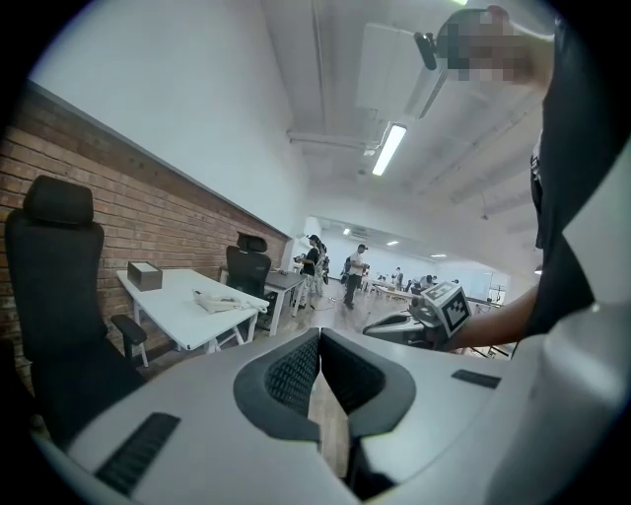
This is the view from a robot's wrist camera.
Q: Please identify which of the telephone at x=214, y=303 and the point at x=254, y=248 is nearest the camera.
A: the telephone at x=214, y=303
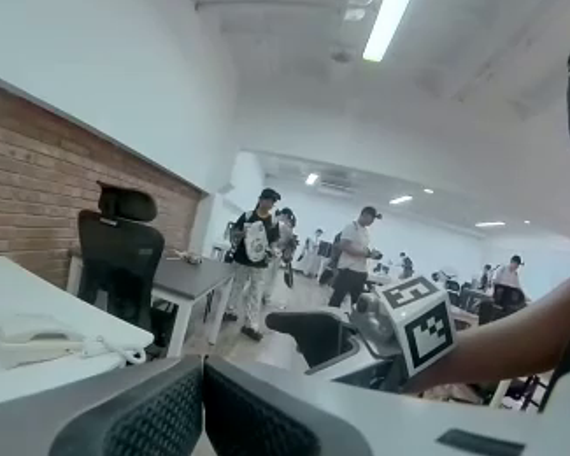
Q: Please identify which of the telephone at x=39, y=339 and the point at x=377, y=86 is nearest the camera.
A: the telephone at x=39, y=339
